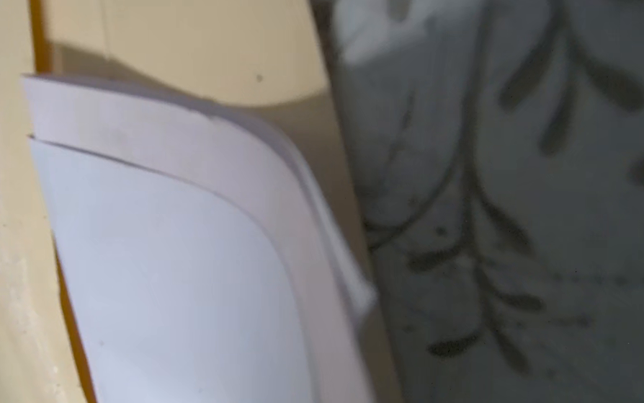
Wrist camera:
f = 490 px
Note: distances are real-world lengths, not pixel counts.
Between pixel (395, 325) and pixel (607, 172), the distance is 0.033 metres.
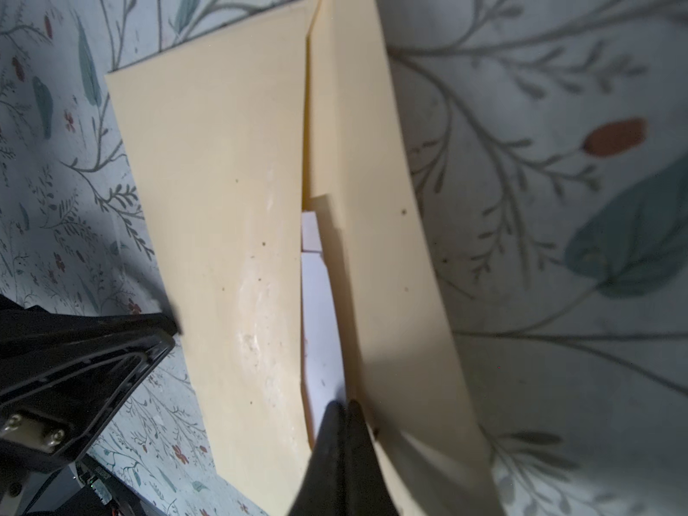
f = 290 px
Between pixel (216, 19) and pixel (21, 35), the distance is 0.143 metres.
